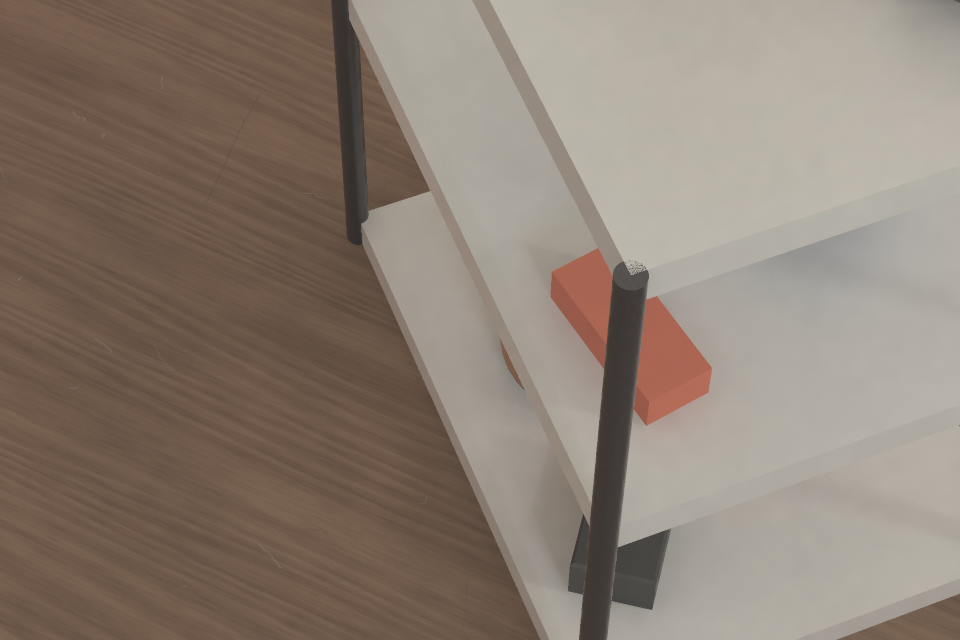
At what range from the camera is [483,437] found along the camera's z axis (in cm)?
95.4

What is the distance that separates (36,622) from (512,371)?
200mm

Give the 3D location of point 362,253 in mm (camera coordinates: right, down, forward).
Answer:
(-47, -27, 1016)

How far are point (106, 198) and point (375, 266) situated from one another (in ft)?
0.381

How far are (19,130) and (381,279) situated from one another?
170 mm

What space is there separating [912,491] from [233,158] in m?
0.308

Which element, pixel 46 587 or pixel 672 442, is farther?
pixel 46 587

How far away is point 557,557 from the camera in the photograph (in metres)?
0.928

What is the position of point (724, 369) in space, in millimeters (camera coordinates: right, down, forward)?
(78, 16, 804)

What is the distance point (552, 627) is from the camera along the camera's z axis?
0.913 meters

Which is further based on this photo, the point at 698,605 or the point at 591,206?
the point at 698,605

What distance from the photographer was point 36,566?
94.1cm

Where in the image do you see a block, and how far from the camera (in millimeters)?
(663, 343), 792 millimeters

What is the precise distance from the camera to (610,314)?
666 mm

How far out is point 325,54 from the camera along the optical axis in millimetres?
1069

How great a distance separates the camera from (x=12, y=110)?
105.2 centimetres

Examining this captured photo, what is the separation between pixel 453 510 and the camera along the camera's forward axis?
95.4 cm

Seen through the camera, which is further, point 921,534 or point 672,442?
point 921,534
